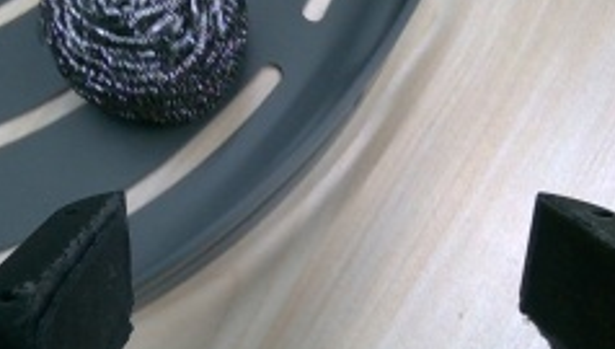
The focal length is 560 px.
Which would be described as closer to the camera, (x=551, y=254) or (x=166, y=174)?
(x=551, y=254)

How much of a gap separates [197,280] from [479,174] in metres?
0.098

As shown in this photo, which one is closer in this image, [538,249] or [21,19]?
[538,249]

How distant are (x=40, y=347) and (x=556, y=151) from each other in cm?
17.6

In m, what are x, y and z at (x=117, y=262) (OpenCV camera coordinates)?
(-0.031, 0.015, 0.091)

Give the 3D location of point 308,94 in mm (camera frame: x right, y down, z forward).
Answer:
(0, -27, 189)

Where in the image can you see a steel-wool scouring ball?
[148,16]

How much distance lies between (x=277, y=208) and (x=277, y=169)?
13mm

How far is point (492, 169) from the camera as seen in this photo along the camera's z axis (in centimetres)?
18.9

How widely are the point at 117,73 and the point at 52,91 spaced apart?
4.8cm

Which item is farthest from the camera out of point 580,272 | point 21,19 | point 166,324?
point 21,19

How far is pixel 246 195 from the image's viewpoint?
7.06 inches

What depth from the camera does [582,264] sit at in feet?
0.284

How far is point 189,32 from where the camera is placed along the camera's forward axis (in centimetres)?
15.0

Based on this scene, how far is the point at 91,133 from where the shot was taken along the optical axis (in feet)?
0.593

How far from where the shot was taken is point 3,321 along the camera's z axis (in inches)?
2.46

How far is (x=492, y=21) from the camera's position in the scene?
203mm

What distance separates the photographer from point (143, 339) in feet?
0.546
